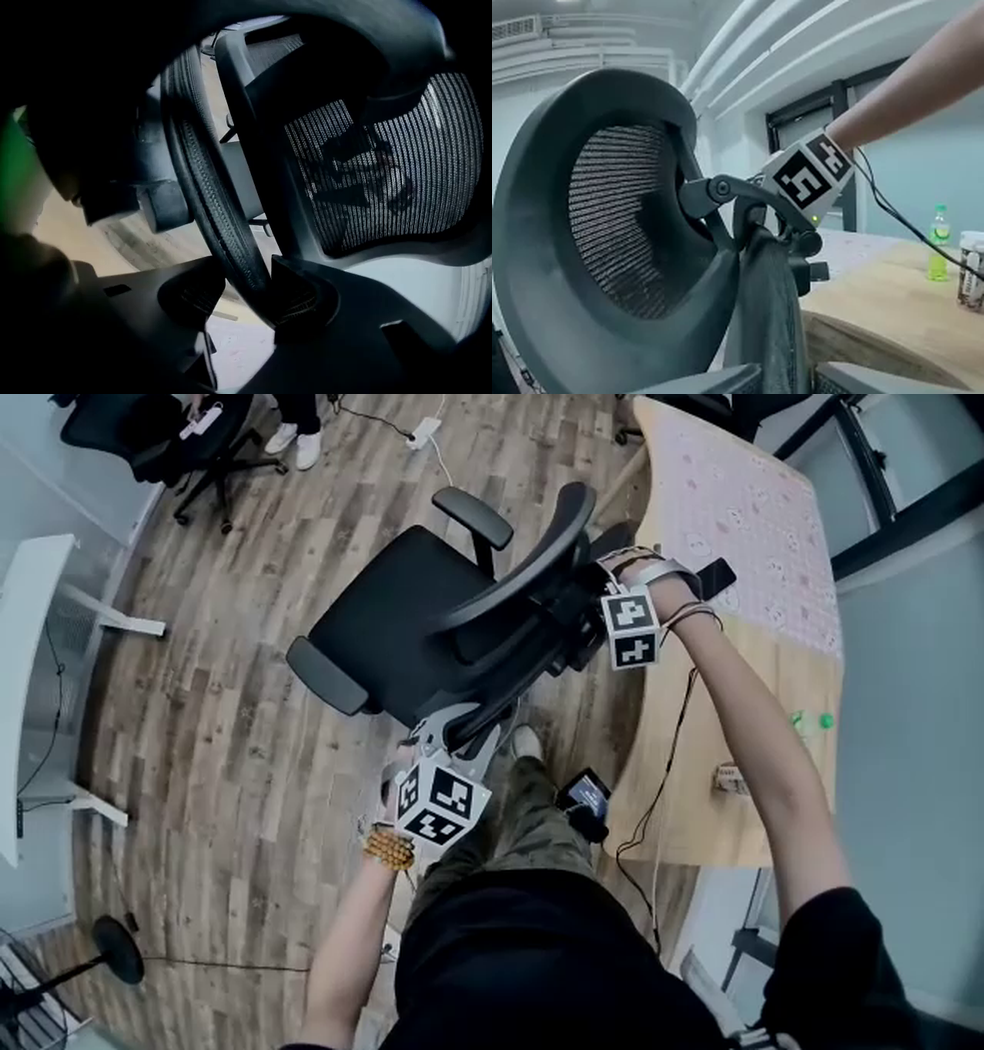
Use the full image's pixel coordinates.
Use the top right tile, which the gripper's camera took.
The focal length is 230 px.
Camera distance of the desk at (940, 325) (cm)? 34.6 centimetres or so.
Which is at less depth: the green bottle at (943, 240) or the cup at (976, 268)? It looks like the cup is nearer.
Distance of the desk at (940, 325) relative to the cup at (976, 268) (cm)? Somewhere around 16.3 centimetres.
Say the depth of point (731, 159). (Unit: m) Depth: 2.796 metres.
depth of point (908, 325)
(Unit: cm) Approximately 38.7 centimetres.
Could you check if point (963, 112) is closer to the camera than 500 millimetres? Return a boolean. false
